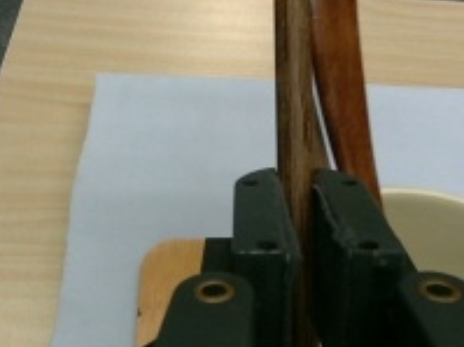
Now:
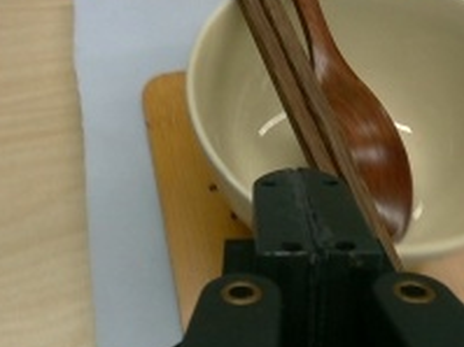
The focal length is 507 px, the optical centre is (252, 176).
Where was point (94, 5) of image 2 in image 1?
[114, 121]
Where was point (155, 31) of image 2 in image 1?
[178, 170]
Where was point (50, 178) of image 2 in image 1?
[8, 343]
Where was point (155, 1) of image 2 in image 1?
[186, 127]
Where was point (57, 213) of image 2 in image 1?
out of view
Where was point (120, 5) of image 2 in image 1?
[144, 126]
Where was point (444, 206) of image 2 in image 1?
out of view
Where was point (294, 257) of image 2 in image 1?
on the gripper
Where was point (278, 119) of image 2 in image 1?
out of view
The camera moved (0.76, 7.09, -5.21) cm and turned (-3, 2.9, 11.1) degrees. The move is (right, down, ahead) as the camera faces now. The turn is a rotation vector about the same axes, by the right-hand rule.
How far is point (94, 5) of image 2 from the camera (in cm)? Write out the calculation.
Match in image 1: (114, 121)
Lens distortion: small
Without the rotation = (114, 121) rotated by (3, -2.9, -11.1) degrees = (74, 124)
Disparity in y = 124 − 5 = 119 px
Pixels from centre = 124 − 176 = -52 px
Depth = (focal length × move down − pixels from centre × move ahead) ÷ disparity = (507 × 7.09 − (-52) × (-5.21)) ÷ 119 = (3594.63 − 270.92) ÷ 119 = 3323.71 ÷ 119 = 27.9 cm
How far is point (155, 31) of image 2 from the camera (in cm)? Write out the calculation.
Match in image 1: (178, 170)
Lens distortion: small
Without the rotation = (178, 170) rotated by (3, -2.9, -11.1) degrees = (149, 160)
Disparity in y = 160 − 31 = 129 px
Pixels from centre = 160 − 176 = -16 px
Depth = (focal length × move down − pixels from centre × move ahead) ÷ disparity = (507 × 7.09 − (-16) × (-5.21)) ÷ 129 = (3594.63 − 83.36) ÷ 129 = 3511.27 ÷ 129 = 27.2 cm
